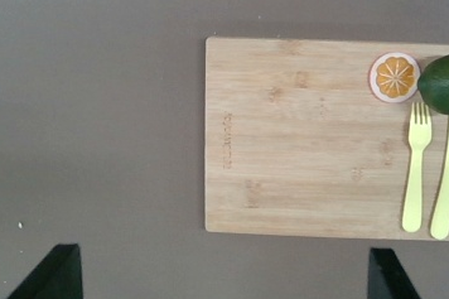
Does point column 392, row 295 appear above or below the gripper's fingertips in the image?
below
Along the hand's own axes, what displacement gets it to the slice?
16.2 cm to the right, 2.4 cm up, 38.5 cm forward
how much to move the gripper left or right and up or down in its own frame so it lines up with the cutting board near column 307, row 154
6.8 cm to the right, 7.2 cm down
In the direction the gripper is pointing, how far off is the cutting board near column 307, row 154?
40.1 cm
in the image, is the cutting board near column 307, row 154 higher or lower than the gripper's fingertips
higher
